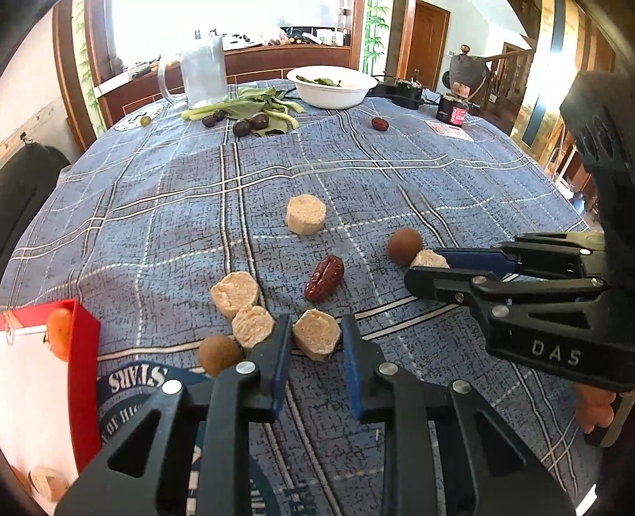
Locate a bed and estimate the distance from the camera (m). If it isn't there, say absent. absent
